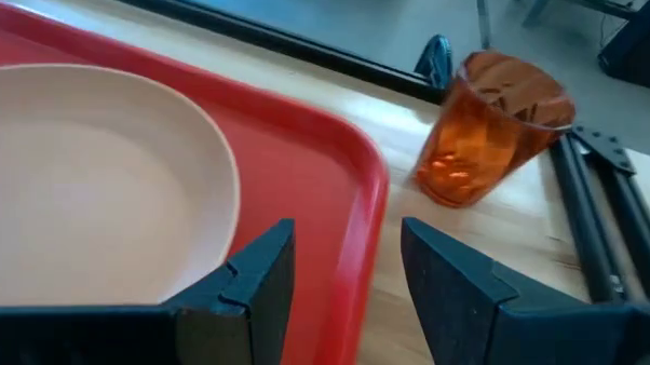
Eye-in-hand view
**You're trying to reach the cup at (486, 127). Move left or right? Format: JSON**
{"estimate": "right"}

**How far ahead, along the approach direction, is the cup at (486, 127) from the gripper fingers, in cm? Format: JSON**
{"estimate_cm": 15.5}

